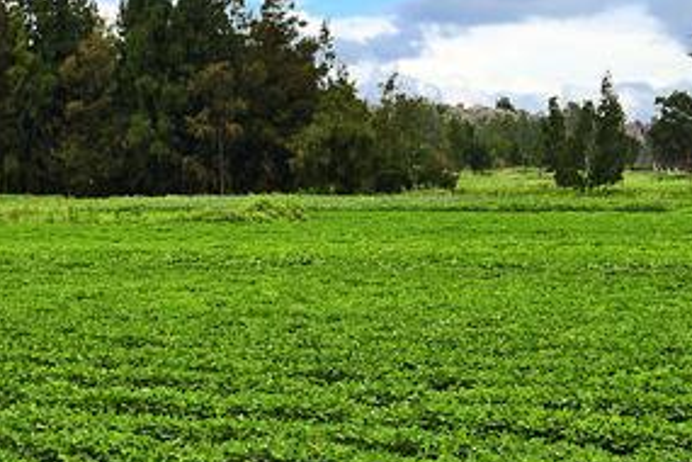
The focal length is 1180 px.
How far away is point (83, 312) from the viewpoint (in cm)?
2426

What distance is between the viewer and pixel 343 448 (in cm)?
1325

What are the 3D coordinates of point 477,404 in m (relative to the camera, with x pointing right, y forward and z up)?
(1.70, 15.95, -2.28)

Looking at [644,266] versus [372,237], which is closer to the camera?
[644,266]

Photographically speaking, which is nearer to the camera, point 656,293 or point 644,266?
point 656,293

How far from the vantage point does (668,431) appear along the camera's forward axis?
1464 cm

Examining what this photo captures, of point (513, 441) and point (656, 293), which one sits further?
point (656, 293)

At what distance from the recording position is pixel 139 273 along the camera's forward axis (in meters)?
32.6

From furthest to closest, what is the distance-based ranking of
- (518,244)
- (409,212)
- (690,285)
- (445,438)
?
(409,212) → (518,244) → (690,285) → (445,438)

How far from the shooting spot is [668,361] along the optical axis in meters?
19.6

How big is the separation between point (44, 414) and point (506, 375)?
22.9ft

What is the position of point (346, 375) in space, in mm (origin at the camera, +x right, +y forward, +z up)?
(-17, 18032, -2180)

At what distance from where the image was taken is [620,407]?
1616 centimetres

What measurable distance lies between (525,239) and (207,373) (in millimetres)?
26948

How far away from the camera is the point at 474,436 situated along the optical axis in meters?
14.2

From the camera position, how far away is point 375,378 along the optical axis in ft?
58.1

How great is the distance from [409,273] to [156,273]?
6998 millimetres

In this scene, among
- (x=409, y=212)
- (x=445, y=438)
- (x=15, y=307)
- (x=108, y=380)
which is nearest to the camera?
(x=445, y=438)

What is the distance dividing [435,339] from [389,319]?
2.41 m

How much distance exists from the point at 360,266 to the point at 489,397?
60.5ft

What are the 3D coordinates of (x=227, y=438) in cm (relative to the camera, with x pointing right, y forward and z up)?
(-143, 1413, -248)

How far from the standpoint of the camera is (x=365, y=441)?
1394cm

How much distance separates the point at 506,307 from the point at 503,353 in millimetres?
5563
